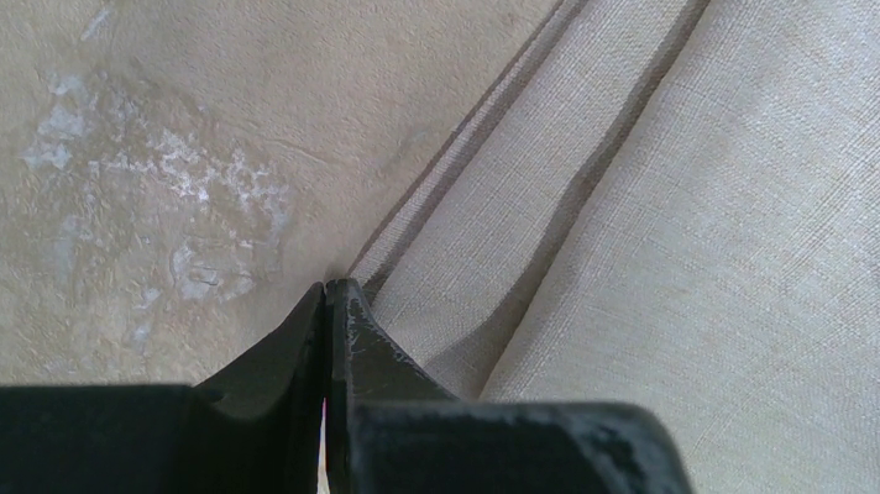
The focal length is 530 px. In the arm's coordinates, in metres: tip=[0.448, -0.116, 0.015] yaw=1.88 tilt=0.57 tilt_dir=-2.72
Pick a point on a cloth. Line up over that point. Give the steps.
Cloth: at (700, 315)
Spot straight below the gripper: (337, 288)
Gap right in the image ≈ 0.099 m
Gap up in the image ≈ -0.004 m
Image right, in the arm's axes = (cos(yaw), sin(yaw)) = (cos(1.88), sin(1.88)) = (-0.304, 0.953)
Image up, in the arm's axes = (-sin(yaw), cos(yaw)) = (-0.953, -0.304)
Move = gap right × image right + gap up × image up = 0.099 × (-0.304, 0.953) + (-0.004) × (-0.953, -0.304) = (-0.026, 0.096) m
Goal = tip + move = (0.448, -0.116) + (-0.026, 0.096) = (0.422, -0.020) m
Distance to move = √((-0.026)² + 0.096²) = 0.099 m
Lined up before the move (within 0.02 m)? 0.099 ≥ 0.02, so no
